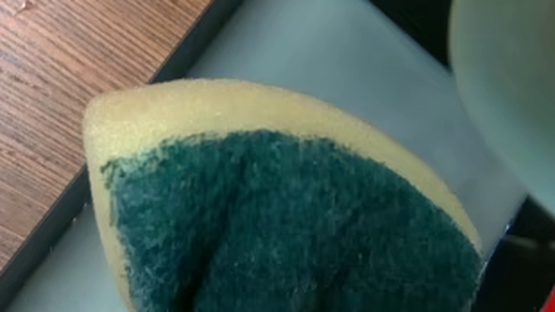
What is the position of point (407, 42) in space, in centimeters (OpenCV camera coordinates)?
(6.2, -5.5, 28.2)

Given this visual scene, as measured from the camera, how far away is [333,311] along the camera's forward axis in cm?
8.3

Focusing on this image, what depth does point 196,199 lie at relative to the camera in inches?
2.96

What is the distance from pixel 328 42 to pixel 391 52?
0.105 feet

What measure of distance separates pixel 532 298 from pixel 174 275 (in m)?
0.225

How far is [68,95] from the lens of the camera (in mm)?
241

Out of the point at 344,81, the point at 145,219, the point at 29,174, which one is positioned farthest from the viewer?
the point at 344,81

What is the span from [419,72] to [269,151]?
22.2 cm

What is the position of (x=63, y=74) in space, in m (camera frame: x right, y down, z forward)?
(-0.090, -0.034, 0.241)

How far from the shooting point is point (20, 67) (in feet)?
0.775

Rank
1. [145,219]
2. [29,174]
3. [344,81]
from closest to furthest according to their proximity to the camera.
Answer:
[145,219], [29,174], [344,81]

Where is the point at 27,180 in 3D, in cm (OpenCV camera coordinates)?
(-10.3, 1.0, 23.4)

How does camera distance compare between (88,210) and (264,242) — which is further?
(88,210)

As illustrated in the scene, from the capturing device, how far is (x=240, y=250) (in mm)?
76

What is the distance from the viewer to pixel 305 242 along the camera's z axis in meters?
0.077

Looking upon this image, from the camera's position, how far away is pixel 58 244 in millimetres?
235

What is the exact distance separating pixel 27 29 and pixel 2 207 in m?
0.074

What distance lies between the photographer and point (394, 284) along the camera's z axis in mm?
84

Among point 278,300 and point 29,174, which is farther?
point 29,174

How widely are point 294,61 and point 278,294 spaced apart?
0.200 metres

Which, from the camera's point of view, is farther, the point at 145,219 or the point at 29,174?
the point at 29,174

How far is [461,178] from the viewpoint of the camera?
28.7 cm

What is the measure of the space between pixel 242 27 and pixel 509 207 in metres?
0.159
